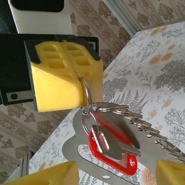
Quick check: fingertips to the key at <112, 149>, along the approach axis, how far?
24 mm from the fingertips.

How far must I translate sideways so my jaws align with the key at <112, 149>?
3 mm left, approximately.

